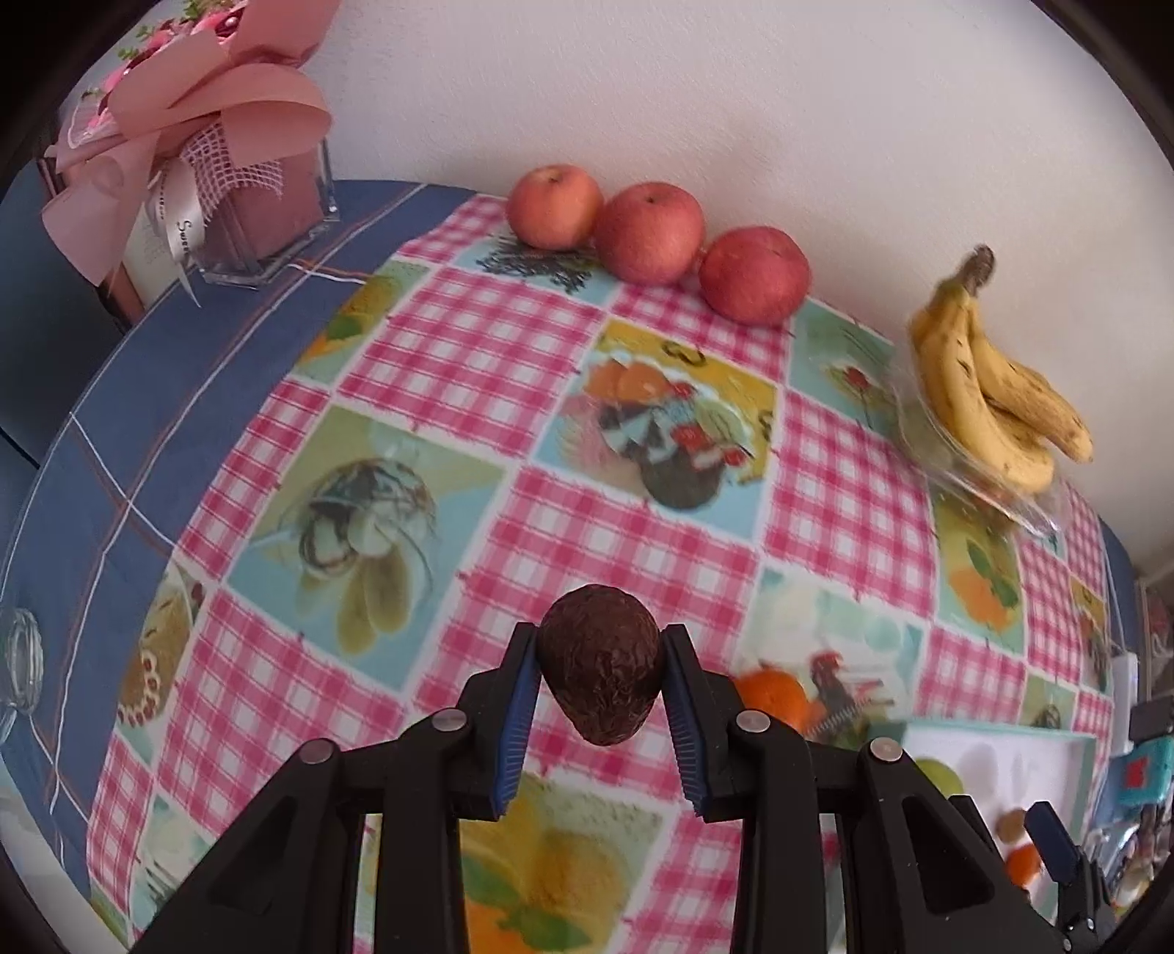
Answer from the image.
What gripper opening do I need for the dark wrinkled fruit @ column 601, row 654? Tell me briefly.
Answer: About 31mm across.
